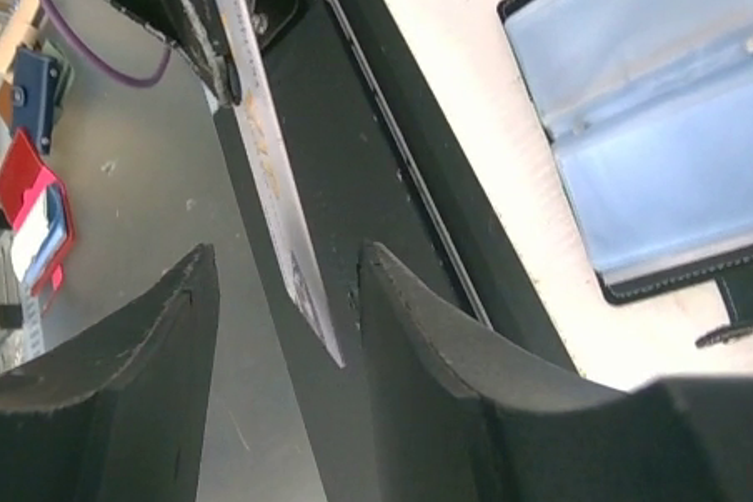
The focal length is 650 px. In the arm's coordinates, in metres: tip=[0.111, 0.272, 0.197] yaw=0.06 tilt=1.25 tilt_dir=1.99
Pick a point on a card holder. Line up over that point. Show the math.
Card holder: pixel (668, 60)
Where the gripper would land: (309, 257)
Error right in the picture ≈ 0.036 m
Error up in the picture ≈ 0.087 m
Picture right, in the arm's axes = (cos(yaw), sin(yaw)) = (cos(0.06), sin(0.06)) = (0.998, 0.060)
Picture up, in the arm's axes = (-sin(yaw), cos(yaw)) = (-0.060, 0.998)
Move = error right × picture right + error up × picture up = 0.036 × (0.998, 0.060) + 0.087 × (-0.060, 0.998) = (0.031, 0.089) m
New position = tip + move = (0.111, 0.272) + (0.031, 0.089) = (0.142, 0.361) m
Distance to move = √(0.031² + 0.089²) = 0.094 m
Lined up before moving (within 0.02 m)? 0.094 ≥ 0.02, so no
